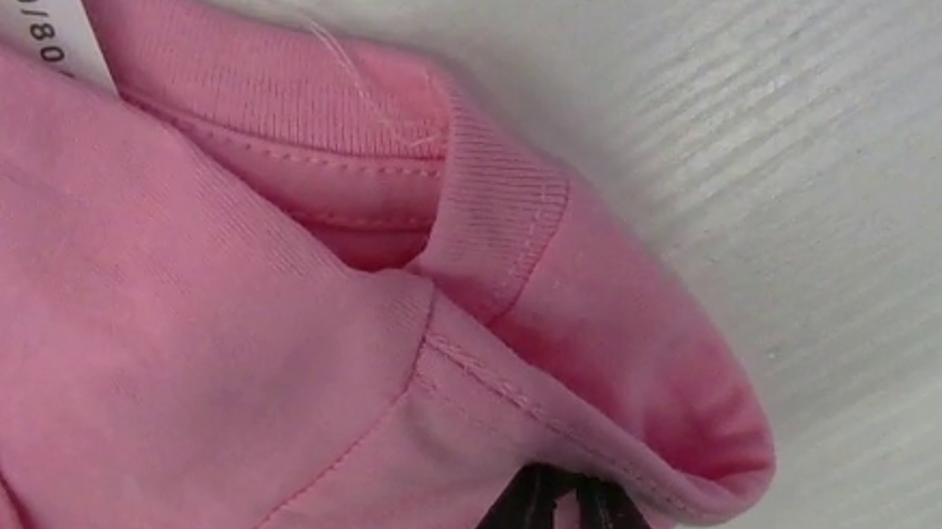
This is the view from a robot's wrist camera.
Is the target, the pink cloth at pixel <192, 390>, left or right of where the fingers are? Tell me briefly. Hmm, left.
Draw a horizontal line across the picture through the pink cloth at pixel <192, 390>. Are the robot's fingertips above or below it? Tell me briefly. The robot's fingertips appear below the pink cloth at pixel <192, 390> in the picture.
